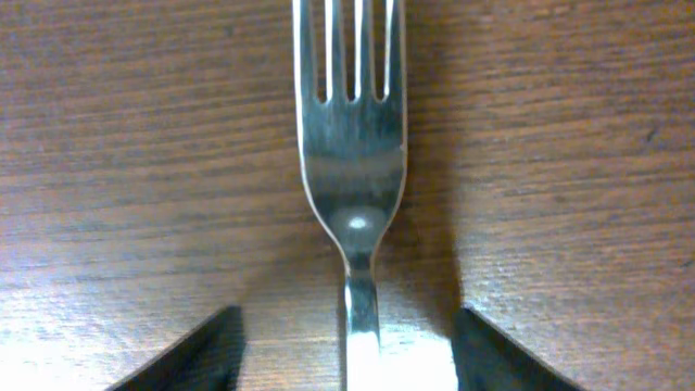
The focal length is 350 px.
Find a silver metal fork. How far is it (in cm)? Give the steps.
Location: (351, 129)
Opposite edges: (308, 195), (401, 193)
Apparent size = sqrt((401 - 308)**2 + (195 - 193)**2) = 93 px
Actual size ~ 2.3 cm
Depth = focal length * actual size / apparent size = 350 * 2.3 / 93 = 8.7 cm
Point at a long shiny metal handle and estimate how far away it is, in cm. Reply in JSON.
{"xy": [361, 288], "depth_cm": 9.3}
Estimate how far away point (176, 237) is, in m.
0.09
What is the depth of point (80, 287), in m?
0.10
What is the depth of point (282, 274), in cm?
9.5
